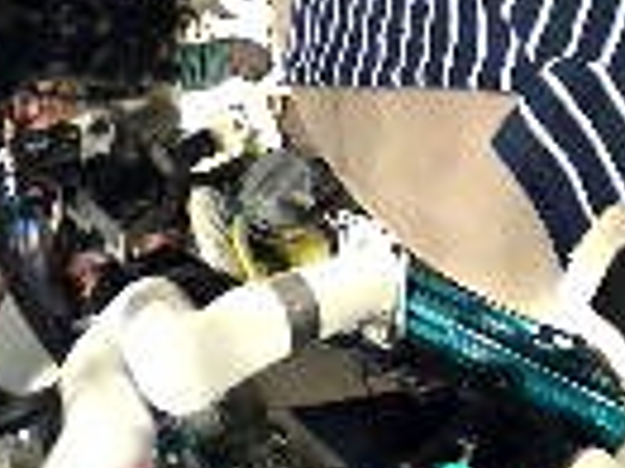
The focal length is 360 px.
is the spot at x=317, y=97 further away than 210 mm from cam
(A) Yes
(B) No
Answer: A
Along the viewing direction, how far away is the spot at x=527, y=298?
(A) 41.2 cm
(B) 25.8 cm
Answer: B
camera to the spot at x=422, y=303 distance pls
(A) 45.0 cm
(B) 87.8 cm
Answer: A
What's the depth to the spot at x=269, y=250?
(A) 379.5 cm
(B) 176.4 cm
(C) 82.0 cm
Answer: B
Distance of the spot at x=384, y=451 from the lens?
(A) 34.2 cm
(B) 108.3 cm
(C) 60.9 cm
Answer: A
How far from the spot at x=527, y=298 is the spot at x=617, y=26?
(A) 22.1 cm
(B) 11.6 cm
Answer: A
